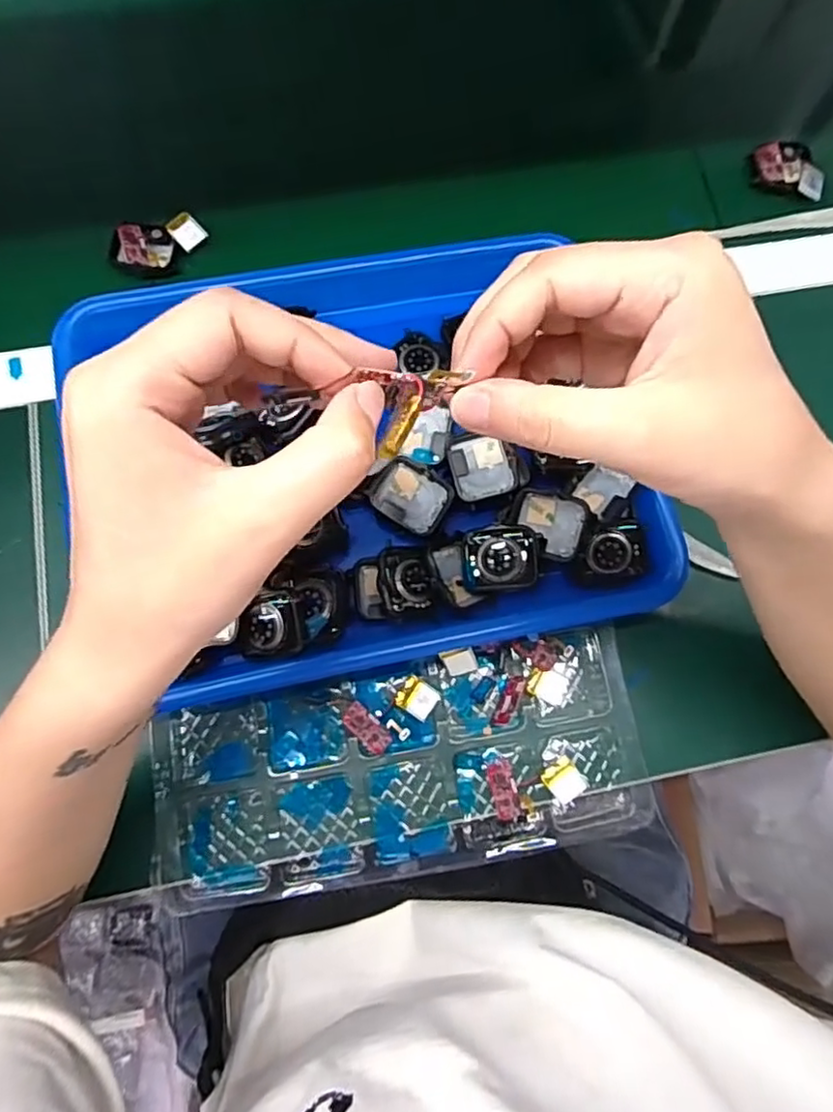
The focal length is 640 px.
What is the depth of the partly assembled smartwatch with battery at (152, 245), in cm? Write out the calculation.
Edges: (108, 255), (209, 237)
True span ≈ 6.9 cm
Apparent span = √((209 − 108)² + (255 − 237)²) = 103 px
Depth = focal length × true span ÷ apparent span = 640 × 6.9 ÷ 103 = 42.9 cm
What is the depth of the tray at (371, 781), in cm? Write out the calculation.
Edges: (154, 822), (636, 726)
True span ≈ 26.9 cm
Apparent span = √((636 − 154)² + (822 − 726)²) = 491 px
Depth = focal length × true span ÷ apparent span = 640 × 26.9 ÷ 491 = 35.1 cm
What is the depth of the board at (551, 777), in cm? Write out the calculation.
Edges: (492, 804), (584, 777)
True span ≈ 5.3 cm
Apparent span = √((584 − 492)² + (804 − 777)²) = 96 px
Depth = focal length × true span ÷ apparent span = 640 × 5.3 ÷ 96 = 35.3 cm
